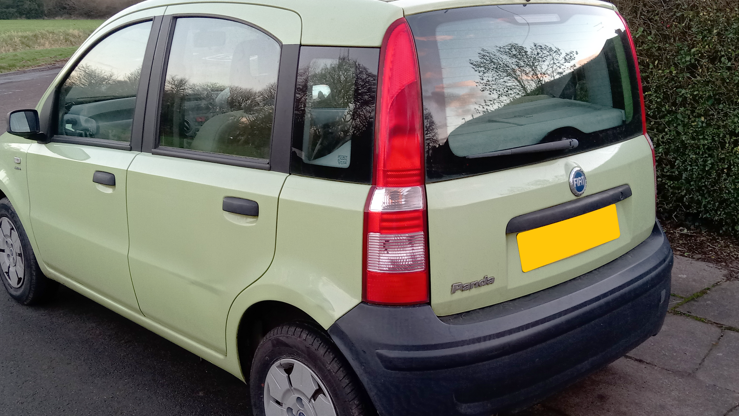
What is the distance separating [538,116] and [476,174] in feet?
1.33

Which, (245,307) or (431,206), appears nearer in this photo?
(431,206)

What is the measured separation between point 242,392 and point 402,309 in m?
1.53

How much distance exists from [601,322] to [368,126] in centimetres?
111

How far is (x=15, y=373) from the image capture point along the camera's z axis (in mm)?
3568

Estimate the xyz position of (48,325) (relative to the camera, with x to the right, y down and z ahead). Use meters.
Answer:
(-1.93, 0.71, 4.16)

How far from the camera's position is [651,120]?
206 inches

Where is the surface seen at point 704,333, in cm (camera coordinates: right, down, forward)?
(179, 67, 381)

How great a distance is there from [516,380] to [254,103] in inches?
53.1

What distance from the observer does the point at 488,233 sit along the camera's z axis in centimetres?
227

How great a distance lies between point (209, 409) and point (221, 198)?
3.79ft

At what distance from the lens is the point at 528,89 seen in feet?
8.19

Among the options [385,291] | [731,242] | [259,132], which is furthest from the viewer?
[731,242]

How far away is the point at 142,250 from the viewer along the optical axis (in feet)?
10.1

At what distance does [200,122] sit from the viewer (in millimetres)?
2862

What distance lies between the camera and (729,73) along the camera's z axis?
474cm

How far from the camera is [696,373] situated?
3.41 m

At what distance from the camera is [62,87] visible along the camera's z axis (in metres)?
3.79

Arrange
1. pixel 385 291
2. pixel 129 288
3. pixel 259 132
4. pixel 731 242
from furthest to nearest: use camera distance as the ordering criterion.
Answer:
1. pixel 731 242
2. pixel 129 288
3. pixel 259 132
4. pixel 385 291

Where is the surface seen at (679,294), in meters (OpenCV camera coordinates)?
(1.89, 0.53, 4.35)

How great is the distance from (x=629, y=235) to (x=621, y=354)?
0.47 m

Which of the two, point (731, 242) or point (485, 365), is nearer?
point (485, 365)

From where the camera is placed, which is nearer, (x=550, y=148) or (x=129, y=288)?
(x=550, y=148)
